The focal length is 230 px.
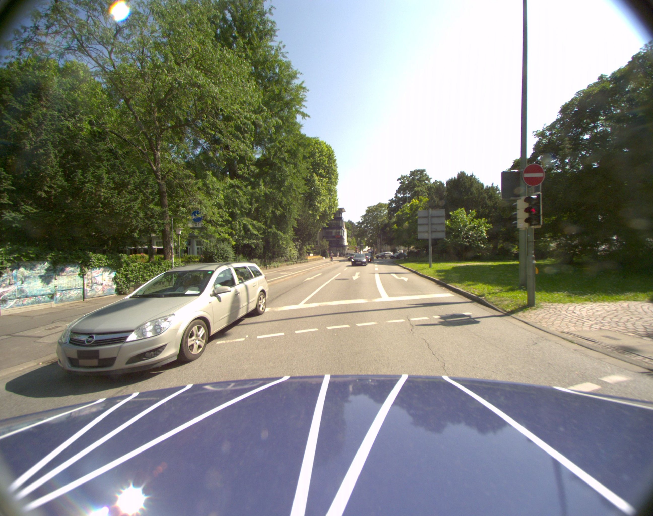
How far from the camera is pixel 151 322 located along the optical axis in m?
3.29

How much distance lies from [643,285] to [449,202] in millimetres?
23442

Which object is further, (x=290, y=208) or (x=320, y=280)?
(x=290, y=208)

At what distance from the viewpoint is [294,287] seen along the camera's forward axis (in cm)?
1227

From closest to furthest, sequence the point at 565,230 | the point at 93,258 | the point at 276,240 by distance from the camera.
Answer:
1. the point at 93,258
2. the point at 565,230
3. the point at 276,240

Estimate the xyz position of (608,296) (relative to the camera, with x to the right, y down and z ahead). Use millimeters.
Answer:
(8798, 1126, 7202)

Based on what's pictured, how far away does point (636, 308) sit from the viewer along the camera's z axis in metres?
5.82

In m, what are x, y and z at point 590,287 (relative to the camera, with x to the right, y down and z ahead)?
(10.00, 1.03, 8.72)

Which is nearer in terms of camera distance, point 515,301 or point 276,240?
point 515,301

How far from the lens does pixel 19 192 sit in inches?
279

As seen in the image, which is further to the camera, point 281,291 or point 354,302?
point 281,291

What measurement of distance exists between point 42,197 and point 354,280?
13123 mm

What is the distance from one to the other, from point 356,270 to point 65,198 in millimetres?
18728

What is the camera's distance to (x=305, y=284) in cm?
1325

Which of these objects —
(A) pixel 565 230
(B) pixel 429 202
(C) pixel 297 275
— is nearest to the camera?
(A) pixel 565 230

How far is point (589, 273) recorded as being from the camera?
1207cm

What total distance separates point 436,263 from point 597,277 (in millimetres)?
14465

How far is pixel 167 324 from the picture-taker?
3.30 meters

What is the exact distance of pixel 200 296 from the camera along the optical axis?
428 cm

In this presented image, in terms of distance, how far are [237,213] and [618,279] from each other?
2155 cm

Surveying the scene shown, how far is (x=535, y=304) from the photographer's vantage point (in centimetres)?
669

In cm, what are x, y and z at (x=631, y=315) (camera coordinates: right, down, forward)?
(732, 131, 553)

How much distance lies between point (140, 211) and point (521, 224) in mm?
12765
